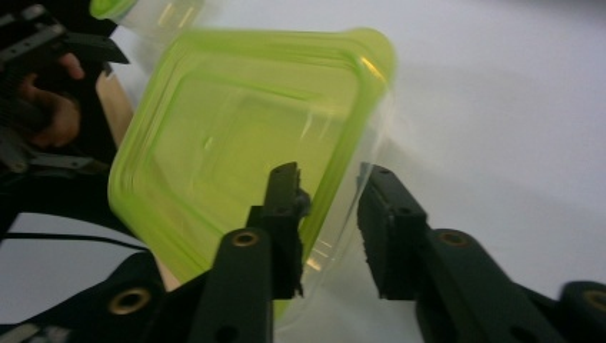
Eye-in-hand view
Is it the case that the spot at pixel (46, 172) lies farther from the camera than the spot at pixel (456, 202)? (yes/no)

yes

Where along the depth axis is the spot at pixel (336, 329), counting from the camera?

approx. 13.7 centimetres

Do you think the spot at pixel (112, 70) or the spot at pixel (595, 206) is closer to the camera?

the spot at pixel (595, 206)

